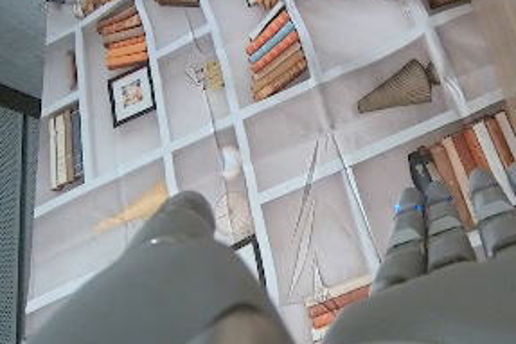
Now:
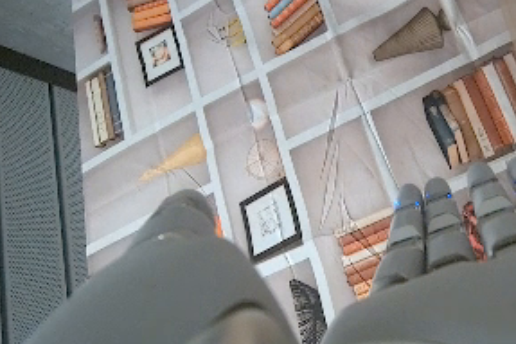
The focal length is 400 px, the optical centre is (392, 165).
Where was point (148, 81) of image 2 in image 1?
[116, 122]
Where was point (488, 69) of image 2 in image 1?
[478, 127]
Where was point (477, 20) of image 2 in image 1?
[468, 75]
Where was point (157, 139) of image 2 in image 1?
[119, 185]
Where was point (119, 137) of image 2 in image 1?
[79, 181]
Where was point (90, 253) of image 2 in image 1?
[31, 314]
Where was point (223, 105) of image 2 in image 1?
[194, 151]
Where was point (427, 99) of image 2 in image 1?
[412, 156]
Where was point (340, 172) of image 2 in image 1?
[315, 231]
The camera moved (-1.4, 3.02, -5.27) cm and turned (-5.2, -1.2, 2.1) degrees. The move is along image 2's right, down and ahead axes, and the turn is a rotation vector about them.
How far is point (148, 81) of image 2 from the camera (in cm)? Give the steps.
In image 1: (116, 122)
Lens distortion: small, but non-square pixels can throw off triangulation
Depth: about 81.1 cm
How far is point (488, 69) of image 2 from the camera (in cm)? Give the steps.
In image 1: (478, 127)
Lens distortion: small, but non-square pixels can throw off triangulation
Depth: about 63.8 cm
